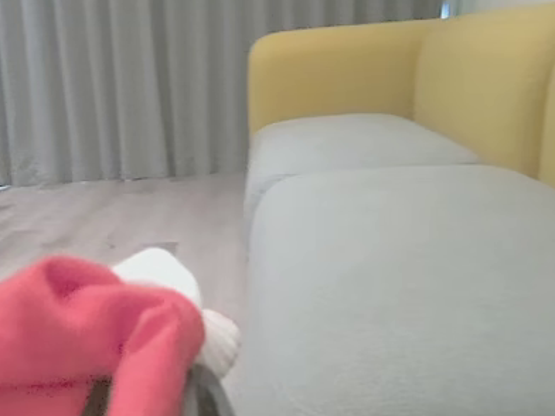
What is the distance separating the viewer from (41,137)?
3830mm

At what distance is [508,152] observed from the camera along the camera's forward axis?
5.850 feet

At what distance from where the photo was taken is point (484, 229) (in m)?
1.01

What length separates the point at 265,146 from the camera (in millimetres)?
2275

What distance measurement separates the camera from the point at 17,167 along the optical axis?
3864 millimetres

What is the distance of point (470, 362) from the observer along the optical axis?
63.6 centimetres

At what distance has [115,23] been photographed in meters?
3.72

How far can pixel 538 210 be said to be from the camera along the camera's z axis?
1.14 metres

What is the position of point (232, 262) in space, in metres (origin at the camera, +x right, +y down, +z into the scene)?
(-0.140, 0.172, 2.198)

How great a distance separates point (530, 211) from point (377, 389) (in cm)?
60.0

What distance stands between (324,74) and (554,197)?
1.74 m

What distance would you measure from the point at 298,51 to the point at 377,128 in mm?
661

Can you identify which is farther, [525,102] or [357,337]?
[525,102]

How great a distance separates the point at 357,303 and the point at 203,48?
3.19 metres

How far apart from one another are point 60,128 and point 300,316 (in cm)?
334.7

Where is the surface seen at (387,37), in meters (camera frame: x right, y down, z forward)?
(0.401, -0.635, 2.879)

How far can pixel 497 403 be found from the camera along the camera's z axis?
591 mm

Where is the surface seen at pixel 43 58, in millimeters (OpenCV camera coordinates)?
(-1264, -813, 3752)

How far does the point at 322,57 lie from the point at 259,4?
0.99 m
